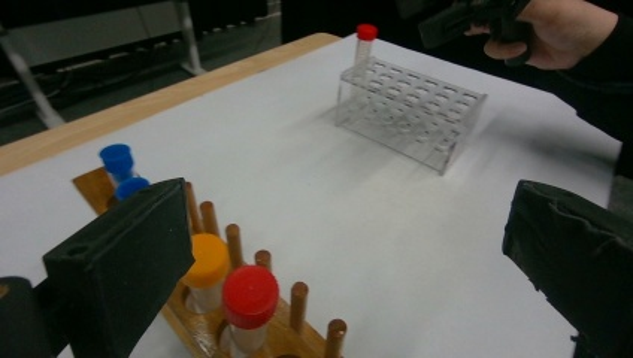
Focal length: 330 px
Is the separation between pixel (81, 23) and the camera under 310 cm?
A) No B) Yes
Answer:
B)
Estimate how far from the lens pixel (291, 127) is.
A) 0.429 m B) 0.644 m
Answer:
A)
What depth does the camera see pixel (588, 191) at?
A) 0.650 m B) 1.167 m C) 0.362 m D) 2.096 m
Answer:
C)
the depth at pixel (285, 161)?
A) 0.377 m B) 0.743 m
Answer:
A)
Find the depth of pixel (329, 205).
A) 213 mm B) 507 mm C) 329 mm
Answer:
C)
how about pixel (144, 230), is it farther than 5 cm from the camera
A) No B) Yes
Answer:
B)
